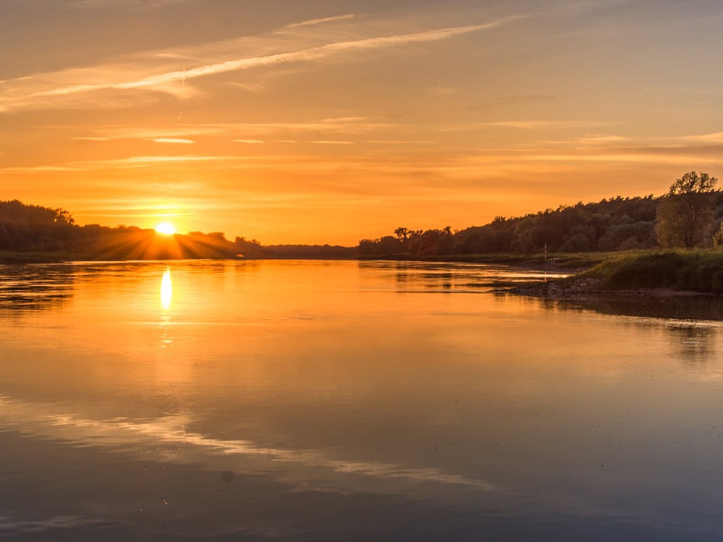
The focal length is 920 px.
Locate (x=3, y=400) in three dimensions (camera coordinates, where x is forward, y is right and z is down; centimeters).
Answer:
(1459, -578, 209)

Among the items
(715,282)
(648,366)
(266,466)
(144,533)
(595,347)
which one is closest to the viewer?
(144,533)

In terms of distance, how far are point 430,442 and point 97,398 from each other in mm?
5971

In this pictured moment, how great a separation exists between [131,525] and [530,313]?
2786cm

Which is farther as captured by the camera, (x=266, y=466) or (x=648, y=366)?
(x=648, y=366)

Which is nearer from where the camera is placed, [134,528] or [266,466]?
[134,528]

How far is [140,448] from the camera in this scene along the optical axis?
37.4ft

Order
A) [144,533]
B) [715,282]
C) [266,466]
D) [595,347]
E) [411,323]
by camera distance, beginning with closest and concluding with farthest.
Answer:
[144,533] < [266,466] < [595,347] < [411,323] < [715,282]

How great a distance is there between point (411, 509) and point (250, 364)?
34.9ft

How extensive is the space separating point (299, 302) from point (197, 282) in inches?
1033

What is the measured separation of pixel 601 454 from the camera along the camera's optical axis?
11.5 meters

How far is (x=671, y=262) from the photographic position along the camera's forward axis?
50779 mm

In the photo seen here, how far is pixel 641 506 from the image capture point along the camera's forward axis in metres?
9.27

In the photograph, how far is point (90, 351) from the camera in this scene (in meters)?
21.2

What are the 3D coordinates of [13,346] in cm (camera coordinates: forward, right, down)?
(2170, -834, 182)

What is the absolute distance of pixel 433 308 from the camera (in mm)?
37212

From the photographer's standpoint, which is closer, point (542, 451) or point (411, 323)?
point (542, 451)

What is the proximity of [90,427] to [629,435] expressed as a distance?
24.2 feet

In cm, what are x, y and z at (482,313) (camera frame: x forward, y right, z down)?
(3476, 450, 160)

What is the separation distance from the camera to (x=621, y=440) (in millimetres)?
12263

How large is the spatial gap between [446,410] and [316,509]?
18.1 feet

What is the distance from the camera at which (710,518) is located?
8943 mm

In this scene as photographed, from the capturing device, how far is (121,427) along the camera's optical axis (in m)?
12.7
